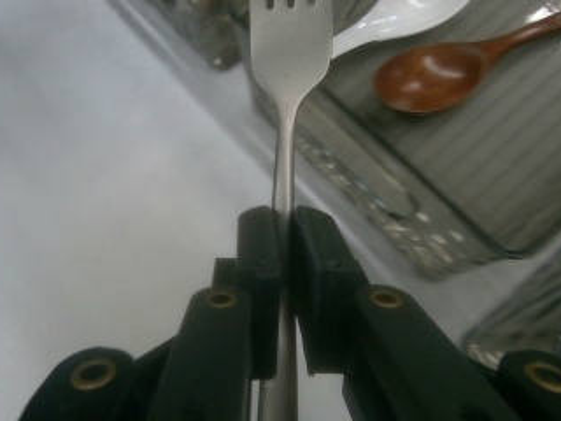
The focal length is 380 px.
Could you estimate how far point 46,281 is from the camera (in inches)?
8.24

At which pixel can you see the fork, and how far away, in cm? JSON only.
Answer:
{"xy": [286, 53], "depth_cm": 9.4}

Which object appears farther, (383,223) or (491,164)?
(491,164)

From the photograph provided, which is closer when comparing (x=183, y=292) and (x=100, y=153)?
(x=183, y=292)

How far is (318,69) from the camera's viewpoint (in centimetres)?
9.4

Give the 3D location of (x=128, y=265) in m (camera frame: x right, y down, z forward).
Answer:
(-0.086, 0.031, 0.210)

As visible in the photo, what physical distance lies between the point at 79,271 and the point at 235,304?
18.2cm

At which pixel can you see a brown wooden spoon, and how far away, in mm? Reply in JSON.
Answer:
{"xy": [430, 74], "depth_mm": 209}

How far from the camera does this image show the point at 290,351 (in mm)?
89

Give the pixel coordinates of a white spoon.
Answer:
(393, 16)

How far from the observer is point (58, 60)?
0.836ft

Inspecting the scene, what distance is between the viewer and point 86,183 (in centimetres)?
22.6

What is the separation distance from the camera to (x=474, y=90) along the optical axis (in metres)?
0.229

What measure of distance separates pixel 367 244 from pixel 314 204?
0.036 metres

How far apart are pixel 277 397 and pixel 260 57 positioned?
81 mm

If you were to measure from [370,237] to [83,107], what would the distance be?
0.200m

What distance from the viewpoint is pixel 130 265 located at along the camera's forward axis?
21.0 cm

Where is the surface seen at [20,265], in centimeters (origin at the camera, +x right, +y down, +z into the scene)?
(-15.5, 3.3, 21.3)

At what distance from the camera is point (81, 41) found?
258mm

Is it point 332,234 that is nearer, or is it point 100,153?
point 332,234
